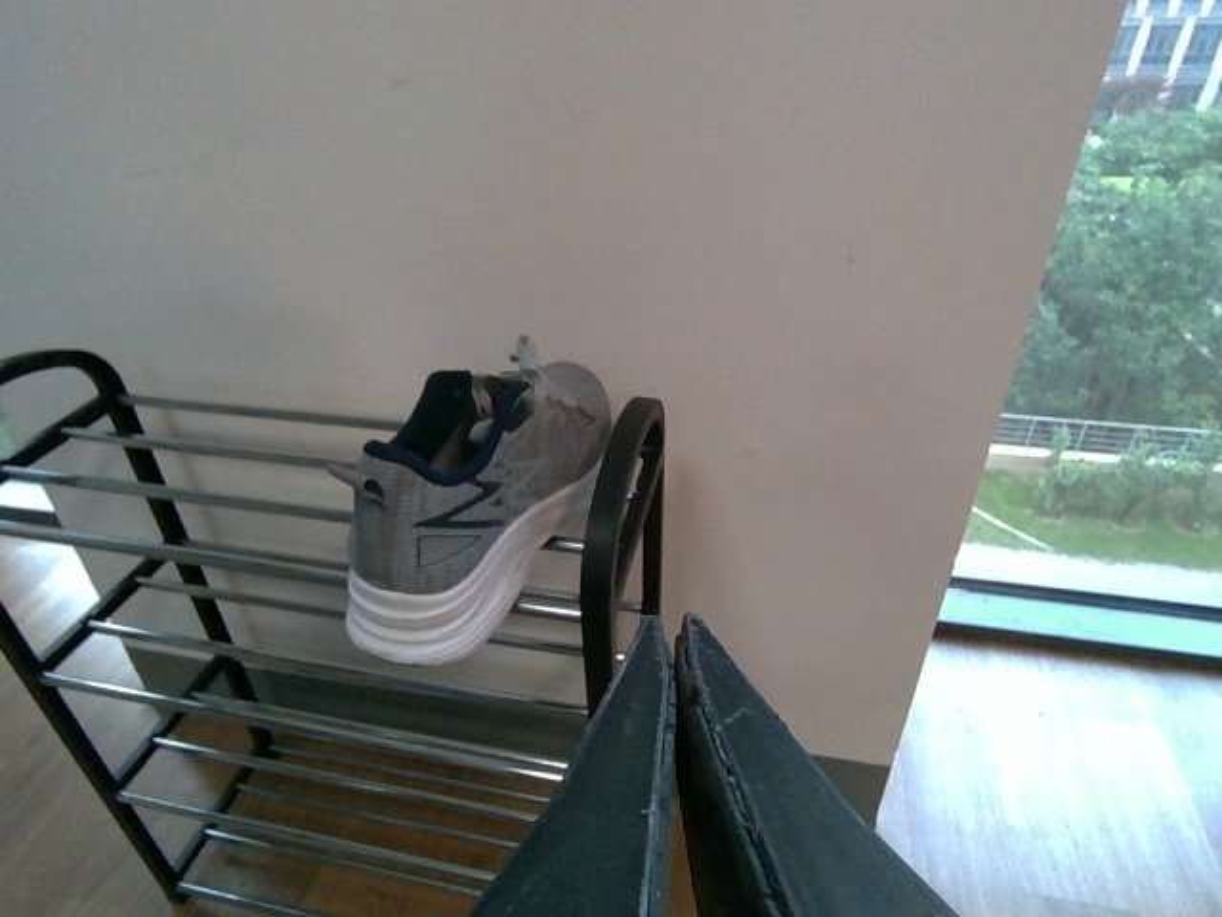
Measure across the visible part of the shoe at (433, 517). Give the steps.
Real size ≈ 18.9 cm
Opposite edges: (353, 643), (537, 357)
Apparent size = √((537 − 353)² + (643 − 357)²) = 340 px
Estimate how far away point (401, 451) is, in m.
0.34
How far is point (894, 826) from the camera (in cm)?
86.4
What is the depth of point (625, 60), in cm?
46.2
